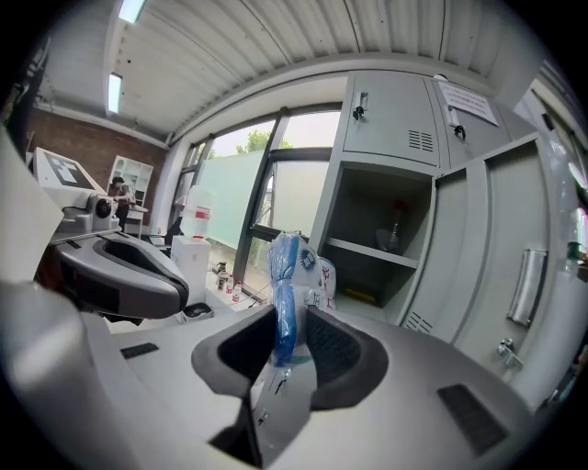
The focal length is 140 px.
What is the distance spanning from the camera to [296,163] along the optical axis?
1.306 m

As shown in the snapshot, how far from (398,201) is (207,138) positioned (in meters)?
3.161

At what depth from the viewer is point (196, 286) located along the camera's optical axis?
1121mm

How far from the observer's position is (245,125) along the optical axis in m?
1.662

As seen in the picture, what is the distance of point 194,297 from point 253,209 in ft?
3.526

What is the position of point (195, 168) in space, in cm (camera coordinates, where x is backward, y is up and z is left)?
(-213.3, 127.5, 184.8)

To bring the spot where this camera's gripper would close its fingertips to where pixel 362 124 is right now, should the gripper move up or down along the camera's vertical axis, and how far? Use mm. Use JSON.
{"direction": "up", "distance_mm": 374}

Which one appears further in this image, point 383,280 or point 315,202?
point 315,202

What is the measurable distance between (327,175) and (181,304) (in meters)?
0.384

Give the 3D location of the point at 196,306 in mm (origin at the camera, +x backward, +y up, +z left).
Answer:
(-1127, -699, 970)

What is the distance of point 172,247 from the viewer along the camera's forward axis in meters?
1.057

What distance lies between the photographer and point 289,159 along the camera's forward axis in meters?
1.268

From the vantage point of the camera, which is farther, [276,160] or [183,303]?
[276,160]

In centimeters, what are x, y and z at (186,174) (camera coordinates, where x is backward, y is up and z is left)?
(-231.7, 127.2, 220.7)

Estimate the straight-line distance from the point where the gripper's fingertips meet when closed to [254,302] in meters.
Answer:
1.318

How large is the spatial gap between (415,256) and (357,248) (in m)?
0.181

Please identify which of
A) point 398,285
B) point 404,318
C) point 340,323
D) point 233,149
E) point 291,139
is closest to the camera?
point 340,323

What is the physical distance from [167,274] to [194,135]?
346.6 centimetres

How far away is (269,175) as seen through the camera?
1404 millimetres

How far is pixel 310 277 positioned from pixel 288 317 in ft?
0.134

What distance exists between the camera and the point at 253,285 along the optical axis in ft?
4.818

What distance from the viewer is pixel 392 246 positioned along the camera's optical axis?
0.491m

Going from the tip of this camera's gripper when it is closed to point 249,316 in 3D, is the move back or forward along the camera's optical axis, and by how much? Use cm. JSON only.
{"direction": "back", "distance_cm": 3.0}

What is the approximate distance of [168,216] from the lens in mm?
2414

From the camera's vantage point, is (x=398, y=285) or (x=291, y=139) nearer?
(x=398, y=285)

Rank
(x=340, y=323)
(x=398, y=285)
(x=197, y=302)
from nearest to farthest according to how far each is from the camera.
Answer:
(x=340, y=323), (x=398, y=285), (x=197, y=302)

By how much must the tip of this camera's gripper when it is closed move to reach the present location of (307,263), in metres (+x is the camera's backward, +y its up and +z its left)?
(-0.020, 0.027, -0.020)
